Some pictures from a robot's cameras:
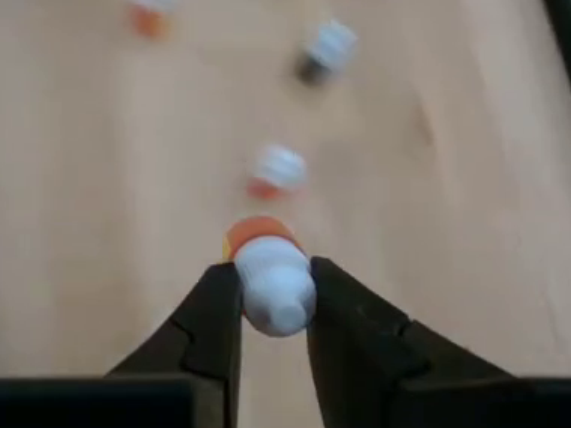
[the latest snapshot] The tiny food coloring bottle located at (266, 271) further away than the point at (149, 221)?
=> No
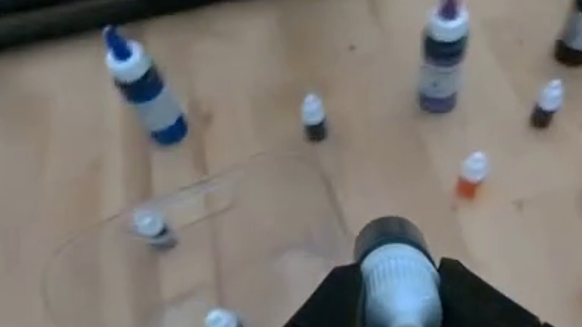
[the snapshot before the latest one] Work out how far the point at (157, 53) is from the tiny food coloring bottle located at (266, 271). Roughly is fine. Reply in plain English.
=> About 0.23 m.
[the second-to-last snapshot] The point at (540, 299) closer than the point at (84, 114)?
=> No
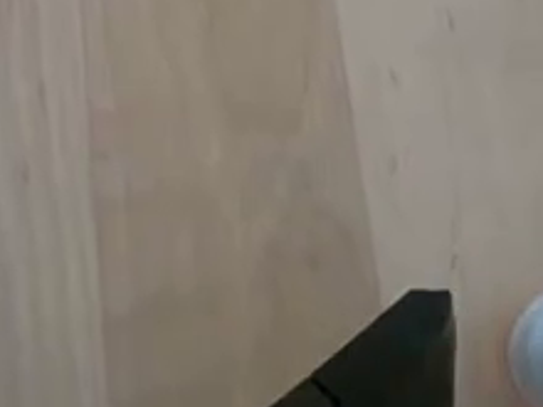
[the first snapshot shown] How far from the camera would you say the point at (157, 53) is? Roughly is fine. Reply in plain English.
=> Approximately 0.28 m.
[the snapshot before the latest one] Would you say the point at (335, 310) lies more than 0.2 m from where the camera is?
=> No
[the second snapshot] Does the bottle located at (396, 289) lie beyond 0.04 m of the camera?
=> Yes
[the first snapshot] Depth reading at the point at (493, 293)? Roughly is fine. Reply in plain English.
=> I'd estimate 0.30 m.
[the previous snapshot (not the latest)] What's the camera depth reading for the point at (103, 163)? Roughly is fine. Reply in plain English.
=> The point at (103, 163) sits about 0.46 m away.
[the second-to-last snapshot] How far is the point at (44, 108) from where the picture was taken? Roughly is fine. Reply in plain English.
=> The camera is 0.51 m from the point at (44, 108).
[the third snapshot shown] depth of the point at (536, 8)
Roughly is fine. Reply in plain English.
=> Estimated at 0.14 m.
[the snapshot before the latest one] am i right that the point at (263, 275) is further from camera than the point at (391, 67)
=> No
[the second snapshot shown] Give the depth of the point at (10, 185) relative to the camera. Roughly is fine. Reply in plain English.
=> It's 0.47 m away.
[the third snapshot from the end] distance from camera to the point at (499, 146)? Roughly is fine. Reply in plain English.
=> Its depth is about 0.33 m.
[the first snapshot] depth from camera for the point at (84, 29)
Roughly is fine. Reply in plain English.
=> Its depth is about 0.27 m.
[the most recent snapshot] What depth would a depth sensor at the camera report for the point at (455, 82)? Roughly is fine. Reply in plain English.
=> It's roughly 0.14 m from the lens.
